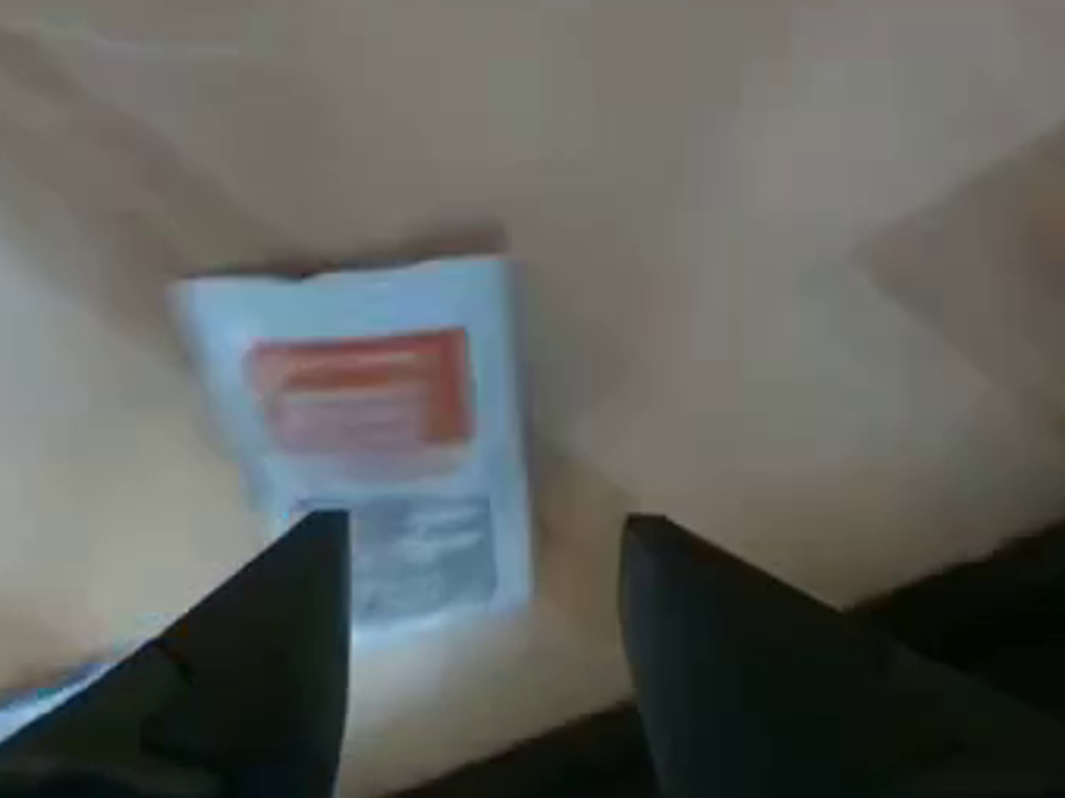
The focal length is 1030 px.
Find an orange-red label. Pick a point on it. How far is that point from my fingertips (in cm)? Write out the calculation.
Where the fingertips would meet: pixel (491, 552), depth ≈ 10.9 cm
Orange-red label: pixel (359, 394), depth ≈ 9.1 cm
Ahead = object depth - fingertip depth = 9.1 - 10.9 = -1.8 cm
Right of the fingertips ≈ -1.3 cm
Down from the fingertips ≈ -1.7 cm
Total distance = √(ahead² + right² + down²) = √((-1.8)² + (-1.3)² + (-1.7)²) = 2.8 cm
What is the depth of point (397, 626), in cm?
11.8
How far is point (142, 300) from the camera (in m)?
0.09
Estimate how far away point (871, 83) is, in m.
0.07
